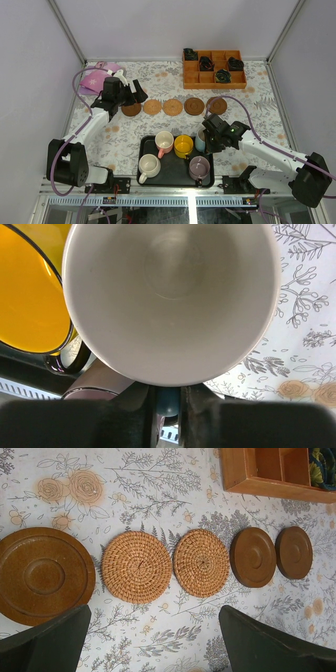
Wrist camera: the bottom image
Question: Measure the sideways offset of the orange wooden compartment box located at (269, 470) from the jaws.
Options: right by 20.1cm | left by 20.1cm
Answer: right by 20.1cm

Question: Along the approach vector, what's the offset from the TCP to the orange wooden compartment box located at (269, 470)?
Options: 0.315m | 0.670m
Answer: 0.315m

